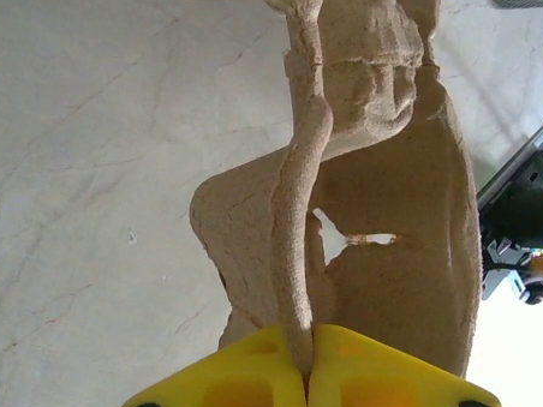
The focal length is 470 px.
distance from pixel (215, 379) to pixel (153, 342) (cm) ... 27.4
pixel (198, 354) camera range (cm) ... 34.2
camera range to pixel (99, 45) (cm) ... 31.8
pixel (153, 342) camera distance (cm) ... 32.8
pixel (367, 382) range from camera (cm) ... 7.1
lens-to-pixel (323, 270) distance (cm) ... 15.4
